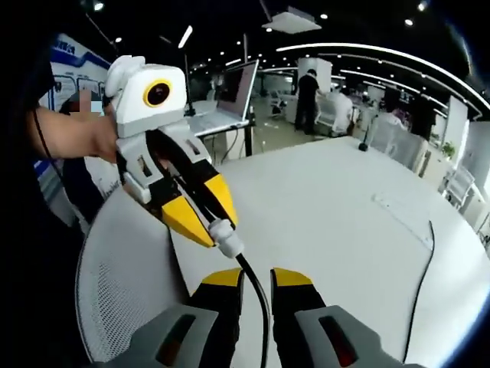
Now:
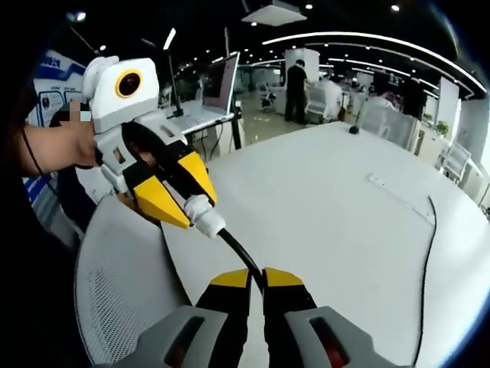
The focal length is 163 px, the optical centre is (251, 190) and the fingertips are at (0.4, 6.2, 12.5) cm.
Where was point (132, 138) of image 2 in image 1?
[157, 147]
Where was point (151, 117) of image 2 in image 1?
[176, 128]
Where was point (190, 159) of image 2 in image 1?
[216, 181]
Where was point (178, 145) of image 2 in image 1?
[204, 164]
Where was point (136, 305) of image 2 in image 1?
[138, 298]
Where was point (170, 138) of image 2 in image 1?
[196, 155]
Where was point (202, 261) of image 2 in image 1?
[205, 262]
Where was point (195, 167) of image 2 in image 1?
[220, 191]
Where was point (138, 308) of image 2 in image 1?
[140, 301]
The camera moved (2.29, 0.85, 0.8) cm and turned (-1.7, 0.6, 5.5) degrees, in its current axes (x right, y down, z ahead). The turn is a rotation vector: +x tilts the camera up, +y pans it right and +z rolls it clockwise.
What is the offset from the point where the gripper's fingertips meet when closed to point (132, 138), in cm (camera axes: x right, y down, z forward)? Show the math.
In image 1: (157, 147)
Lens distortion: too large to triangulate
Estimated depth ≈ 13.2 cm
Right of the camera ≈ -12.6 cm
Down from the camera ≈ -5.5 cm
From the fingertips = (right, down, depth) − fingertips = (-12.6, -5.5, 13.2) − (0.4, 6.2, 12.5) = (-13.0, -11.7, 0.7) cm
Between the fingers? no
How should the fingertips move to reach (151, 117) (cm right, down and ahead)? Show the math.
In image 1: (176, 128)
Lens distortion: too large to triangulate
Estimated depth ≈ 13.9 cm
Right of the camera ≈ -10.8 cm
Down from the camera ≈ -7.9 cm
From the fingertips = (right, down, depth) − fingertips = (-10.8, -7.9, 13.9) − (0.4, 6.2, 12.5) = (-11.2, -14.1, 1.4) cm
Between the fingers? no
